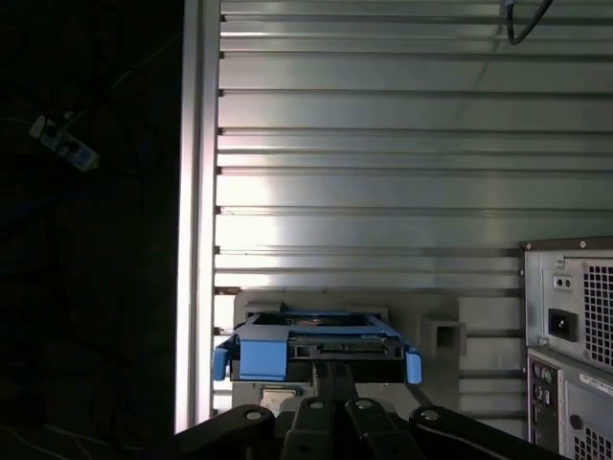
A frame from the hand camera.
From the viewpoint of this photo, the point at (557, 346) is 335 mm away.
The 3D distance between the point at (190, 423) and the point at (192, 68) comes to 352 mm.
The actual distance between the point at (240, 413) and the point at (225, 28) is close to 390 mm.
